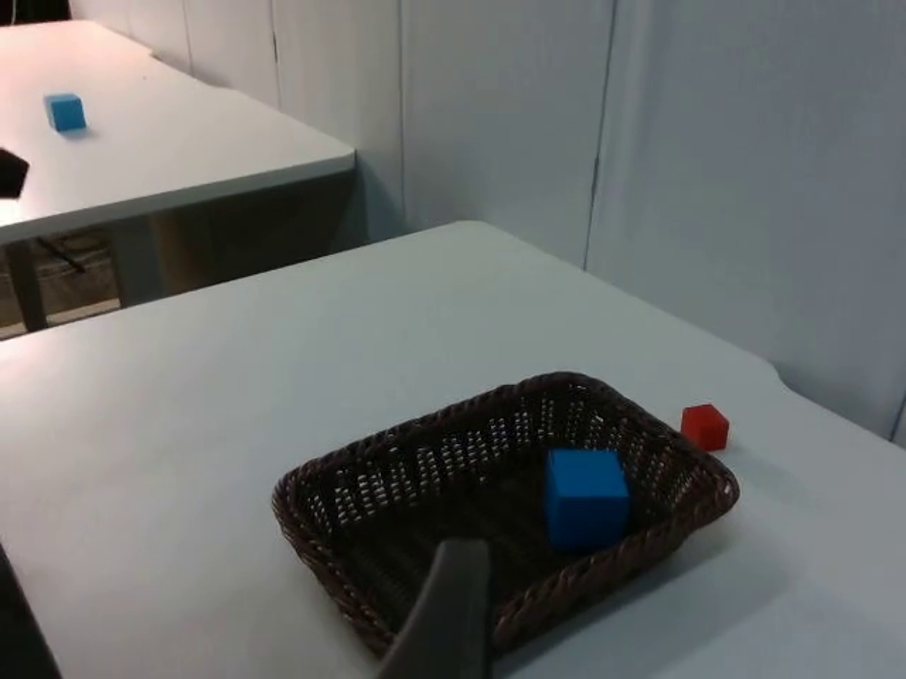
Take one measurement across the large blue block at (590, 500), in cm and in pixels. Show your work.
True size ≈ 5.9 cm
Opposite edges: (545, 500), (630, 500)
Size in pixels = 630 - 545 = 85 px
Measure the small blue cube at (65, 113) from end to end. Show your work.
True size ≈ 5.7 cm
Opposite edges: (62, 94), (68, 130)
Size in pixels = √((68 - 62)² + (130 - 94)²) = 36 px
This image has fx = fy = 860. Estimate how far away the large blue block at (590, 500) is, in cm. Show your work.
Distance from the camera = focal length × true size / size in pixels = 860 × 5.9 / 85 = 59.7 cm
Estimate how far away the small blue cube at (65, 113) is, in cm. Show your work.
Distance from the camera = focal length × true size / size in pixels = 860 × 5.7 / 36 = 136.2 cm
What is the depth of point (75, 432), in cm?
73.5
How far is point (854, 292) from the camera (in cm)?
77.8
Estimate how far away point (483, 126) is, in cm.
111.3
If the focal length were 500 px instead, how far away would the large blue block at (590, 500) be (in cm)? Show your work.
Distance from the camera = focal length × true size / size in pixels = 500 × 5.9 / 85 = 34.7 cm
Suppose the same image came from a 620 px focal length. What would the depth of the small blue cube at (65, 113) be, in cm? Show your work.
Distance from the camera = focal length × true size / size in pixels = 620 × 5.7 / 36 = 98.2 cm
